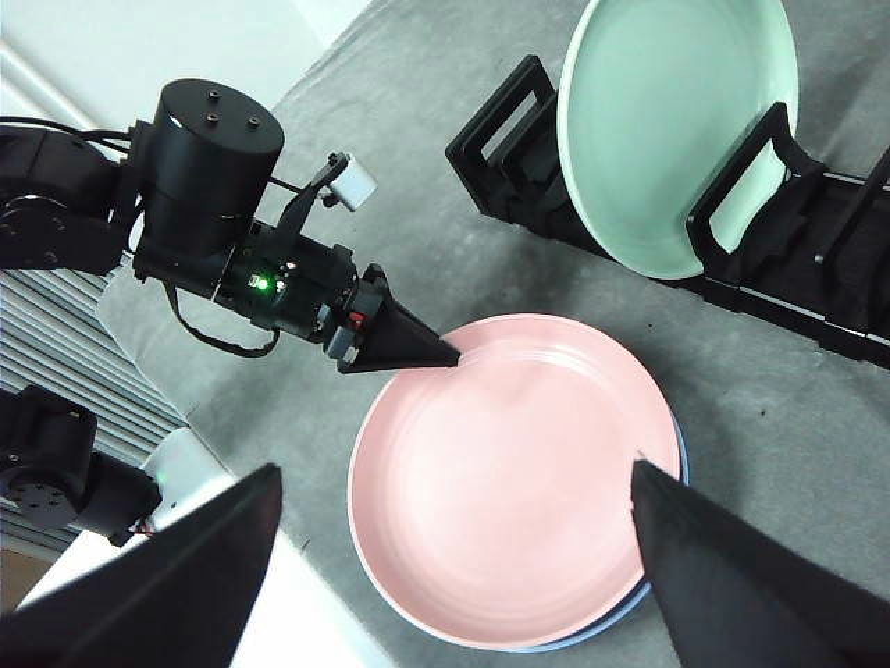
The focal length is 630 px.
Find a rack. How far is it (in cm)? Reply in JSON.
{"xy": [779, 266], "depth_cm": 41.0}
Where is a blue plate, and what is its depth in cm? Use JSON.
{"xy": [598, 626], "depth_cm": 33.5}
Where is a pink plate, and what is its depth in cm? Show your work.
Position in the image: (515, 475)
Edge pixels: (455, 643), (570, 320)
Size in the image = sqrt((570 - 455)**2 + (643 - 320)**2) = 343 px
Actual size ~ 20.7 cm
Distance from the camera = focal length * actual size / size in the image = 630 * 20.7 / 343 = 38.0 cm
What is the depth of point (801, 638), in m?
0.071
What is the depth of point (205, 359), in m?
0.657
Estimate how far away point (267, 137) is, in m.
0.327
